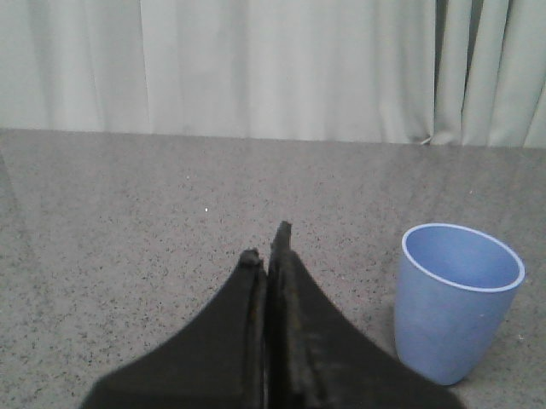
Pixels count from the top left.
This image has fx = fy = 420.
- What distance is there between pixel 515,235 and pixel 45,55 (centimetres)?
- ~76.3 centimeters
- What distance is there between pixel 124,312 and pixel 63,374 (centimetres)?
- ~7.0 centimeters
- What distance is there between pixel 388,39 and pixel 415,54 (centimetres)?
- ~5.5 centimeters
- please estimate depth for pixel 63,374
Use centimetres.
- ~31.6 centimeters
